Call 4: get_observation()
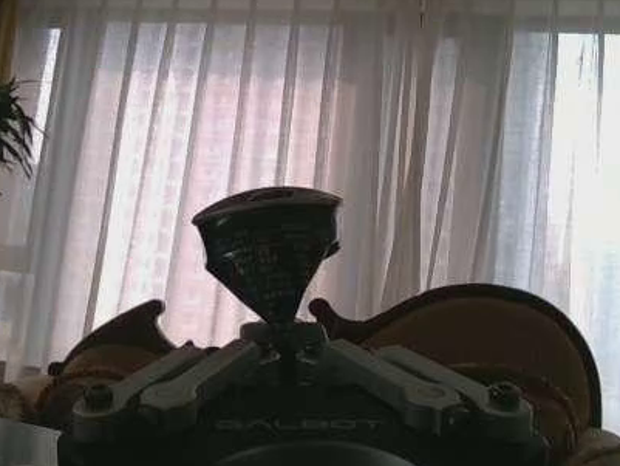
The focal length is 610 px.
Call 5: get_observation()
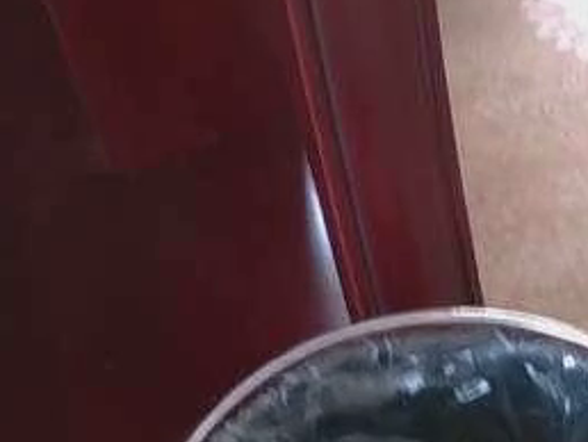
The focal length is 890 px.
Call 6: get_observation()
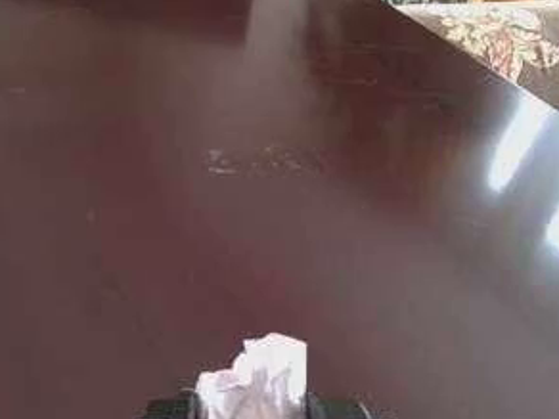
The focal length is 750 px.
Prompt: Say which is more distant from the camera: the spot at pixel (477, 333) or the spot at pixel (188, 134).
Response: the spot at pixel (188, 134)

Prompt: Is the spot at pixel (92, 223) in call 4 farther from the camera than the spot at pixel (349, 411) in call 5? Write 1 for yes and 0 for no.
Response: 1

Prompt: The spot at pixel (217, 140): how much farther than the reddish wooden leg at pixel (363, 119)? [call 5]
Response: about 42 centimeters

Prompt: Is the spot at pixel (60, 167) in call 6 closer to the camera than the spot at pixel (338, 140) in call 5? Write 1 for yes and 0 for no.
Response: 1

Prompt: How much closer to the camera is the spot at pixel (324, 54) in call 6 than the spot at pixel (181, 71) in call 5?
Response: 31 centimeters

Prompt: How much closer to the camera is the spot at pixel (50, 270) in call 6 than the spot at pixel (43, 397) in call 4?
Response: 146 centimeters

